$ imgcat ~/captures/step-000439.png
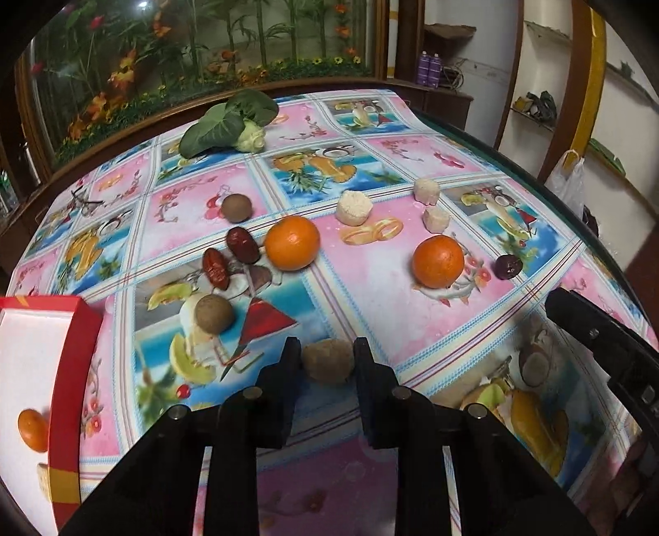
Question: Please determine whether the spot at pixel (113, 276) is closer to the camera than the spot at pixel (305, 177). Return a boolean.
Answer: True

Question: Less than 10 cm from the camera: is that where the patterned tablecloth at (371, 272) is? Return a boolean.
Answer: False

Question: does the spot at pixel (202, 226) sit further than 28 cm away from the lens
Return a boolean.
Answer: False

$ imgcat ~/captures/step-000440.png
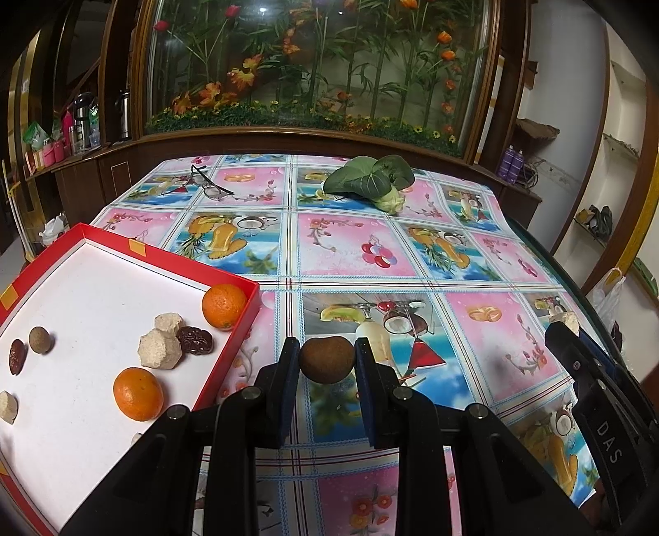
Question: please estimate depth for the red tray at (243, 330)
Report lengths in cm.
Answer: 15.7 cm.

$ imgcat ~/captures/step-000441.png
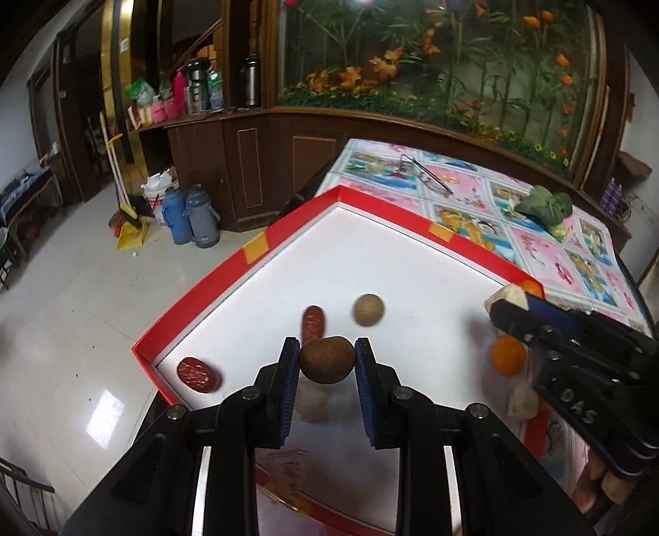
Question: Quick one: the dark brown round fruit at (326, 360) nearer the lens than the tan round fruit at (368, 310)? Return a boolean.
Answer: True

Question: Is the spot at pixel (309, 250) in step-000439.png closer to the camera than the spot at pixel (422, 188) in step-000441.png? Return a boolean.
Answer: True

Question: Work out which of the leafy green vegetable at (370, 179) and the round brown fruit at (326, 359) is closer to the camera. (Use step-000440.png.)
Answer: The round brown fruit.

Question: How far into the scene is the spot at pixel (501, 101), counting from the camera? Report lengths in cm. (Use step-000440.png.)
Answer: 93.8 cm.

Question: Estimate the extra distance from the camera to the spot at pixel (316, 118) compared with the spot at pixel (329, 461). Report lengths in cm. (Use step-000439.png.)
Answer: 25.4 cm.

